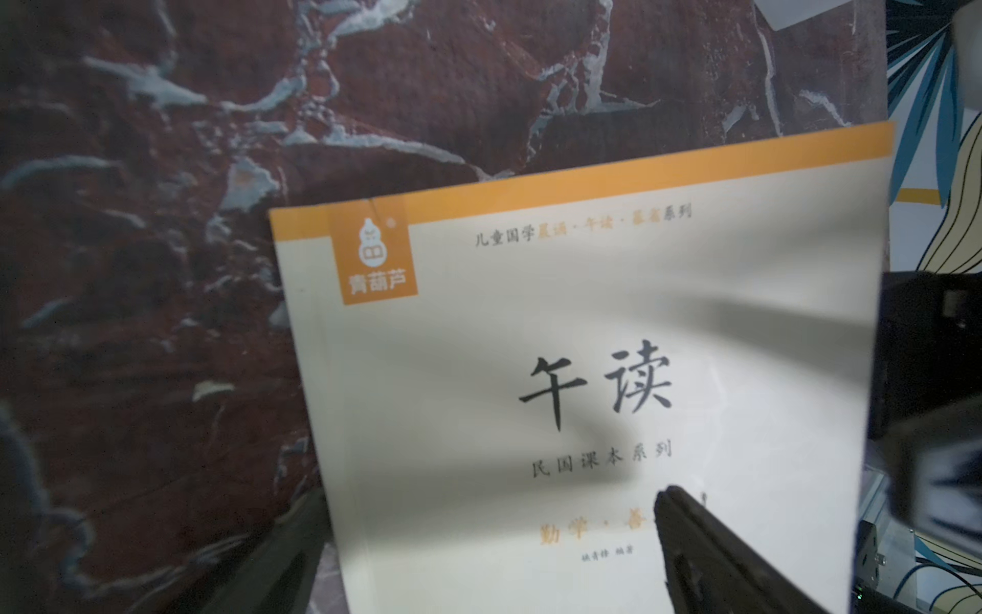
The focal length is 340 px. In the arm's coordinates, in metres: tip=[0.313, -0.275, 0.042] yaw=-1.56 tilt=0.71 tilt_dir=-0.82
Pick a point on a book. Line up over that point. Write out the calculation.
Book: pixel (574, 340)
Going straight down, the gripper lands at: (471, 483)
Gap right in the image ≈ 0.028 m
Gap up in the image ≈ 0.040 m
Image right, in the arm's axes = (cos(yaw), sin(yaw)) = (cos(-1.56), sin(-1.56)) = (0.011, -1.000)
Image up, in the arm's axes = (-sin(yaw), cos(yaw)) = (1.000, 0.011)
Move = gap right × image right + gap up × image up = 0.028 × (0.011, -1.000) + 0.040 × (1.000, 0.011) = (0.040, -0.028) m
Goal = tip + move = (0.313, -0.275) + (0.040, -0.028) = (0.353, -0.303) m
Distance to move = √(0.040² + (-0.028)²) = 0.049 m
Lined up before the move (within 0.02 m)? 0.049 ≥ 0.02, so no
